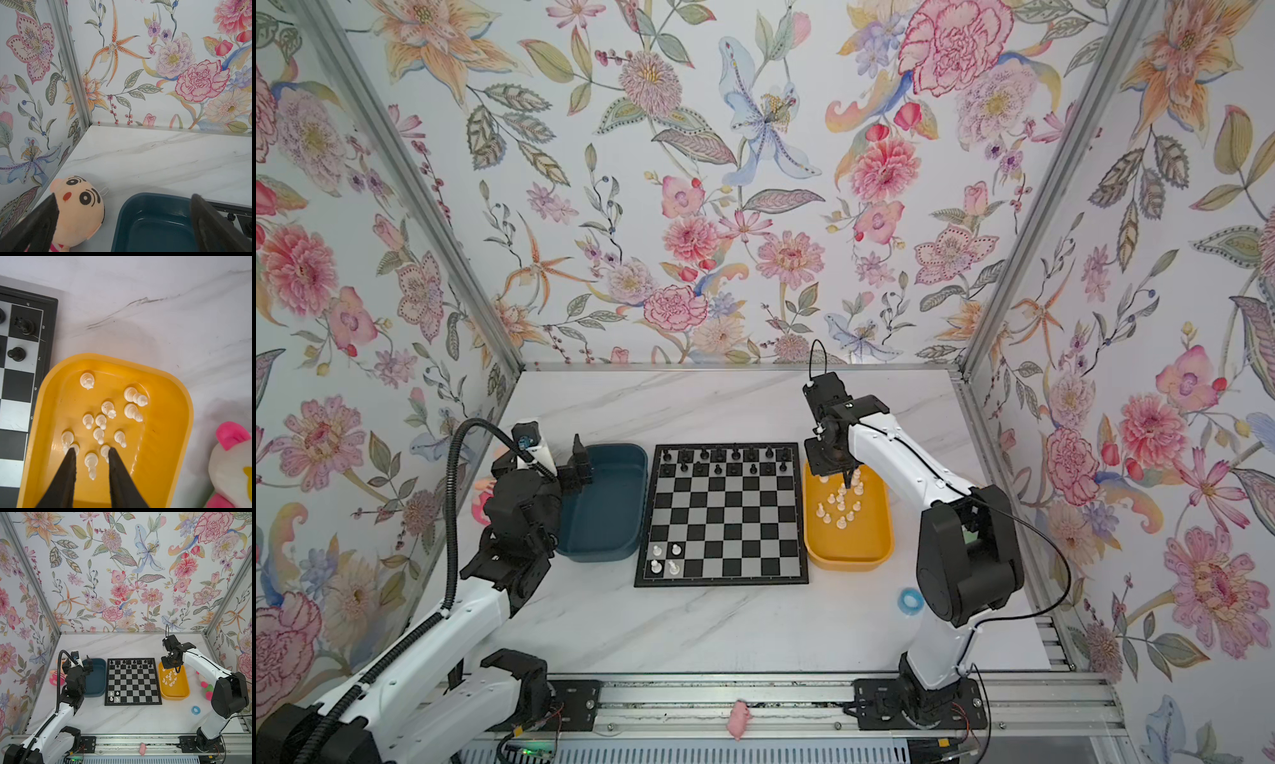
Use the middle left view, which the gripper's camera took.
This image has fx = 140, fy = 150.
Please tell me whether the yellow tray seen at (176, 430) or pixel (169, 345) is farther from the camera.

pixel (169, 345)

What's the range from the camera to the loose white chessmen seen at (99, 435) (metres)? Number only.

0.198

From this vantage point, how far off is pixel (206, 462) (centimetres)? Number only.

28.1

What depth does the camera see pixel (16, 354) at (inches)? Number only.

5.0

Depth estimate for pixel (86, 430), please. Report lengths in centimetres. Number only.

20.0

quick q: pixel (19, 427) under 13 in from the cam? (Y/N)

Y.

